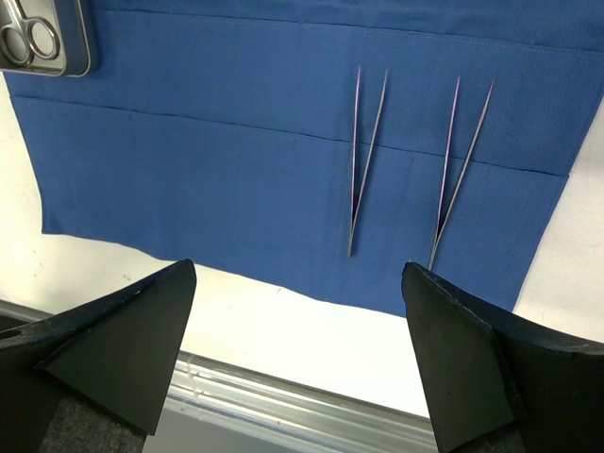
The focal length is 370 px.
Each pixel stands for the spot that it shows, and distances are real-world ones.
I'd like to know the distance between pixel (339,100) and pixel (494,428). 0.199 metres
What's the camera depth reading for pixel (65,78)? 0.283 metres
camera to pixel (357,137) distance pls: 0.239 metres
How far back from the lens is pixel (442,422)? 0.103 metres
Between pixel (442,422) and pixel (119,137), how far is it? 0.296 metres
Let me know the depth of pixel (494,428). 0.074 metres
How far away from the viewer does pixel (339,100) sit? 0.232 metres
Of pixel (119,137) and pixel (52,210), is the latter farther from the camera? Yes
